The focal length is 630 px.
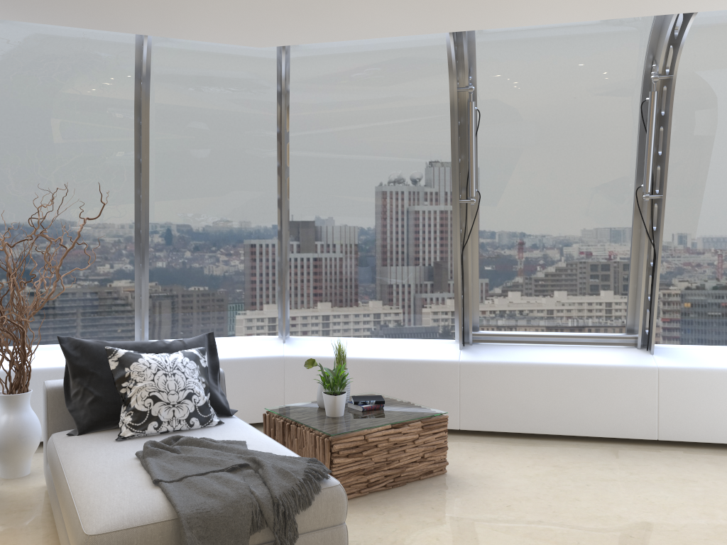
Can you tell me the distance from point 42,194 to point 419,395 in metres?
3.49

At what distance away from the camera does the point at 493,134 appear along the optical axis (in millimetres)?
5169

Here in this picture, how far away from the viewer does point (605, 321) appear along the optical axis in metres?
5.44

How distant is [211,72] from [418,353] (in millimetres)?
2897

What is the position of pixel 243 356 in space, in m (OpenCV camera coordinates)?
(-1.05, 0.73, 5.48)

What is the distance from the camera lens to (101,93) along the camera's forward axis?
4947 millimetres

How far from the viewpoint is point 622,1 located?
350cm

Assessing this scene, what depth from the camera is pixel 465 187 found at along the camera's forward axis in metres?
5.31

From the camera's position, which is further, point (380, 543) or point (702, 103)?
point (702, 103)

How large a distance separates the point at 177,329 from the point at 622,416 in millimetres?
3880

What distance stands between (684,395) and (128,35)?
198 inches

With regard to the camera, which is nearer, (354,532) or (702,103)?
(354,532)

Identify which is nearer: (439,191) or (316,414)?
(316,414)

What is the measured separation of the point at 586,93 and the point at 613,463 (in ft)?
9.20

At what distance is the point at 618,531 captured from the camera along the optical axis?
3.39m

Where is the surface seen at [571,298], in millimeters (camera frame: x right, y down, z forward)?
(1795, 224, 5441)

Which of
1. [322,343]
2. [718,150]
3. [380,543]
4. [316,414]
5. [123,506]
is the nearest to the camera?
[123,506]

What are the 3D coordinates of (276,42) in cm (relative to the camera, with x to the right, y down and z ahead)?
(-57, -151, 413)

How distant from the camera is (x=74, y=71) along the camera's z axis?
15.7 ft

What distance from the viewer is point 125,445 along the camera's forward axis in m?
3.45

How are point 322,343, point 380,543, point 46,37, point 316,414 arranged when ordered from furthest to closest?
point 322,343 → point 46,37 → point 316,414 → point 380,543

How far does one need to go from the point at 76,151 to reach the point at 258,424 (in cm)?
277

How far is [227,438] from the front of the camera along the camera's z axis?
3.58m
